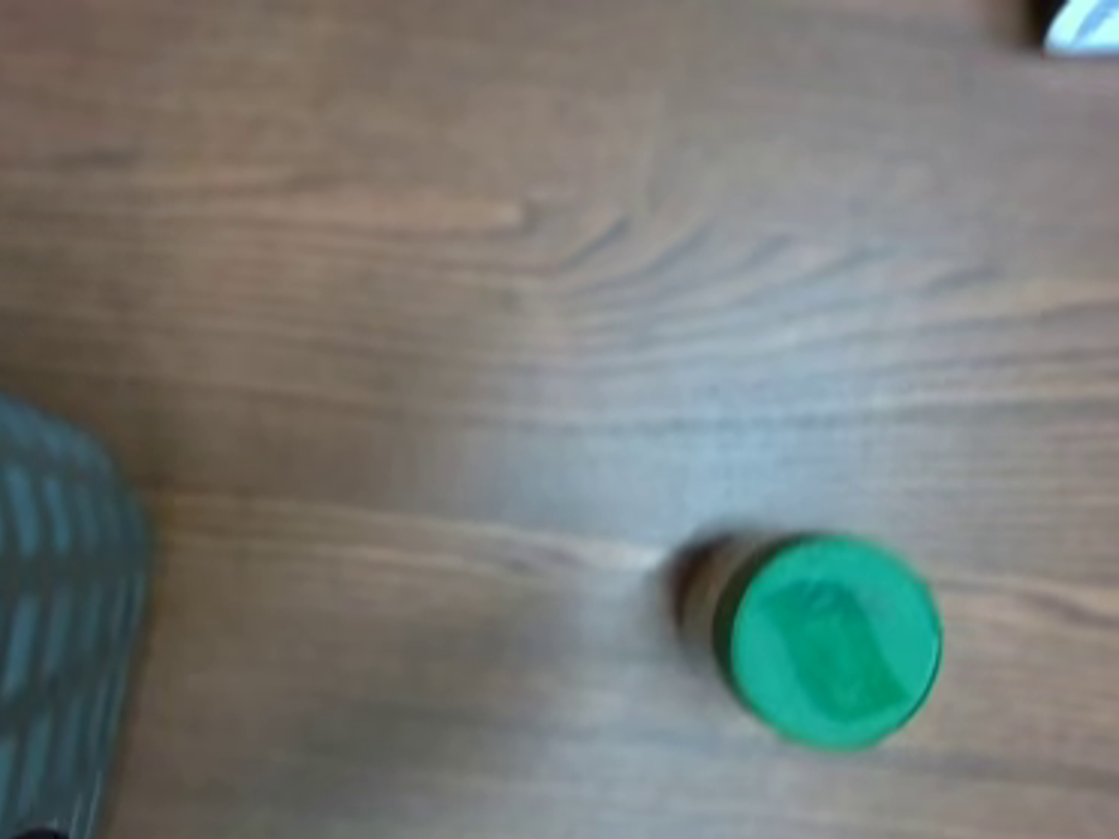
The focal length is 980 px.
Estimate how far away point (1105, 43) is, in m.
0.369
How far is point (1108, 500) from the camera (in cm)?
38.5
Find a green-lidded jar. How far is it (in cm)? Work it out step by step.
Position in the image: (810, 605)
Edges: (813, 536), (813, 744)
Size in the image = 744 - 536 = 208 px
Actual size ≈ 6.2 cm
Distance = focal length · actual size / size in the image = 980 · 6.2 / 208 = 29.2 cm
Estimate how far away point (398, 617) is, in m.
0.371
